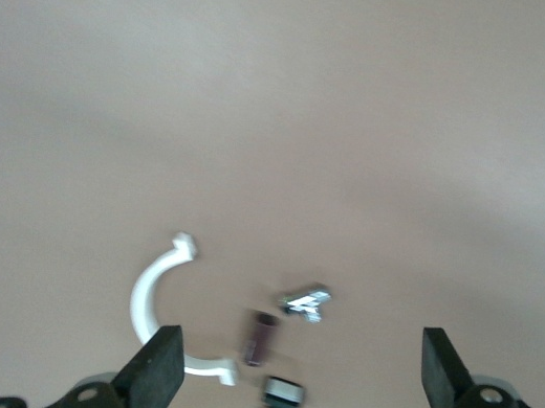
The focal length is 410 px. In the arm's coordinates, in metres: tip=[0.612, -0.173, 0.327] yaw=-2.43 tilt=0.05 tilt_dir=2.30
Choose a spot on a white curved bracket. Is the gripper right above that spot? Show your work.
White curved bracket: at (142, 308)
Going straight down, the gripper lands at: (319, 209)
Error right in the image: about -0.222 m
Error up in the image: about -0.117 m
Image right, in the arm's axes = (cos(yaw), sin(yaw)) = (cos(-2.43), sin(-2.43)) = (-0.757, -0.653)
Image up, in the arm's axes = (-sin(yaw), cos(yaw)) = (0.653, -0.757)
Move = error right * image right + error up * image up = -0.222 * (-0.757, -0.653) + (-0.117) * (0.653, -0.757) = (0.092, 0.234) m
New position = tip + move = (0.612, -0.173) + (0.092, 0.234) = (0.704, 0.061) m
Distance to move = sqrt(0.092^2 + 0.234^2) = 0.251 m
Lined up (within 0.02 m)? 0.251 >= 0.02, so no
